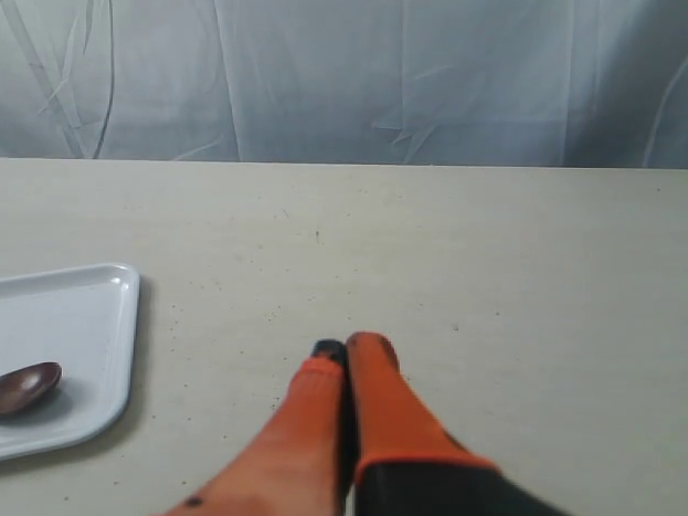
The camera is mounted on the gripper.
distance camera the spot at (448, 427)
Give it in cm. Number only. 34.0
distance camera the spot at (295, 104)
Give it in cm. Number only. 76.7
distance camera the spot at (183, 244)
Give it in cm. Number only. 52.5
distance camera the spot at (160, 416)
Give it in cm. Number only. 35.1
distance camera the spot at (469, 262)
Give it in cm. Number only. 49.2
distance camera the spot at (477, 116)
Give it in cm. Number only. 74.3
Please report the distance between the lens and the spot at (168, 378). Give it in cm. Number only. 37.8
